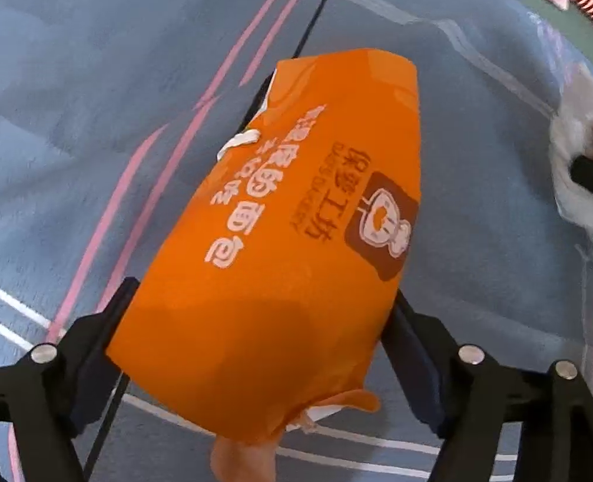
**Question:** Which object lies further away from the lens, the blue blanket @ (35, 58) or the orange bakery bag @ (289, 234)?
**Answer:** the blue blanket

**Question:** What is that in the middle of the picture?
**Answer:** An orange package with Chinese text

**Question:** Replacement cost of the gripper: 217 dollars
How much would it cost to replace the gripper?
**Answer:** Replacing the gripper would cost 217 dollars.

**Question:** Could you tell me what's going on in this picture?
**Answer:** A black two-fingered gripper is positioned around an orange package with Chinese writing, above a blue fabric with pink, white and black lines.

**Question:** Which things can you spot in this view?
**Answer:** Orange package, blue striped fabric, black gripper fingers, whitish plastic-like item

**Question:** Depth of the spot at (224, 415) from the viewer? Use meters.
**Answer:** 0.078 m

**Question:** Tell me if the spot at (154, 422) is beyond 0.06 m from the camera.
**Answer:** yes

